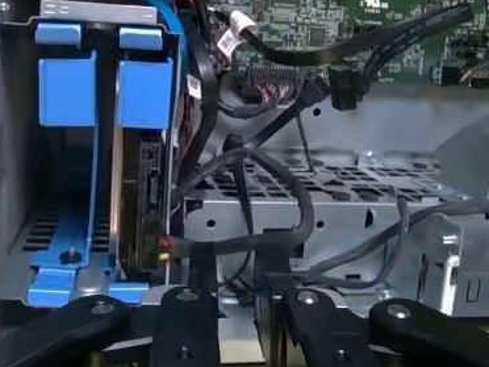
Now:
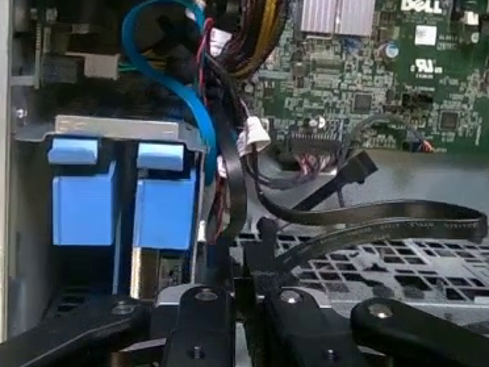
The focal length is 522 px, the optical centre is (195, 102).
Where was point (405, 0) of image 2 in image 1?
out of view
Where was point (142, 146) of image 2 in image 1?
[123, 30]
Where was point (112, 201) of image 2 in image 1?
[95, 84]
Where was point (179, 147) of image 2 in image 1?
[157, 31]
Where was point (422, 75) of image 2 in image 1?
[370, 10]
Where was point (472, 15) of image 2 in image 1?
out of view
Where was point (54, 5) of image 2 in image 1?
out of view
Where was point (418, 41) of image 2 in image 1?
out of view
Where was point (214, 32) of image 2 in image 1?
out of view
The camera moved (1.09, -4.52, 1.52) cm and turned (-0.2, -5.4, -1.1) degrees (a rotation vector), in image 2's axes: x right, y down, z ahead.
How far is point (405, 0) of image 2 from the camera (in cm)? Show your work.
Match in image 1: out of view, so can't triangulate
Depth: about 31.9 cm
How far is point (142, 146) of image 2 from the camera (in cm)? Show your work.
Match in image 1: (123, 30)
Lens distortion: small
Corrected for the turn = (123, 30) rotated by (0.2, 5.4, 1.1) degrees = (174, 28)
Parallax in y = 28 - 146 = -118 px
Pixels from centre = 28 - 102 = -74 px
Depth = (focal length * move down - pixels from centre * move ahead) / parallax = (522 * (-4.52) - (-74) * 1.52) / (-118) = (-2359.44 - (-112.48)) / (-118) = -2246.96 / (-118) = 19.0 cm
